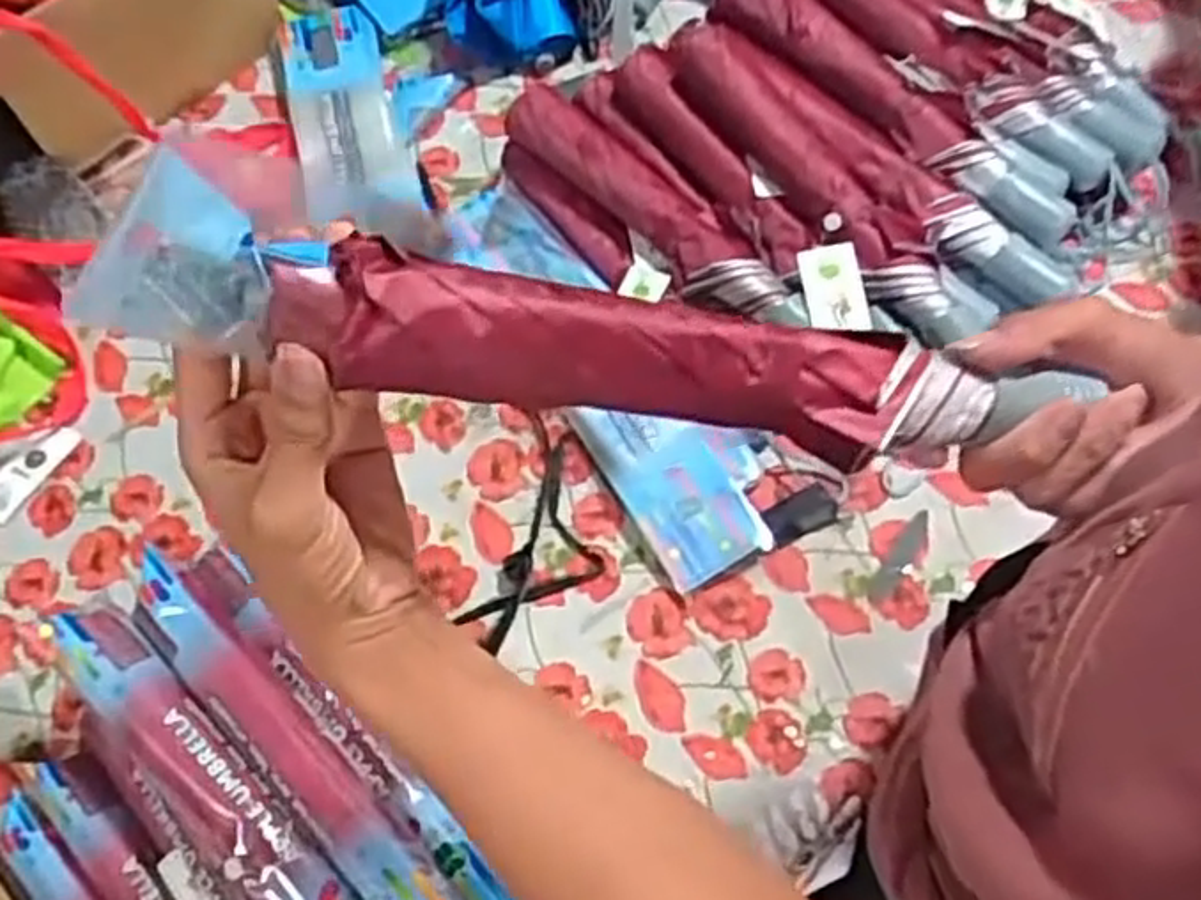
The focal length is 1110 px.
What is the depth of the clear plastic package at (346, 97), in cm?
97.8
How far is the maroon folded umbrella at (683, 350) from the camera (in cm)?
41.4
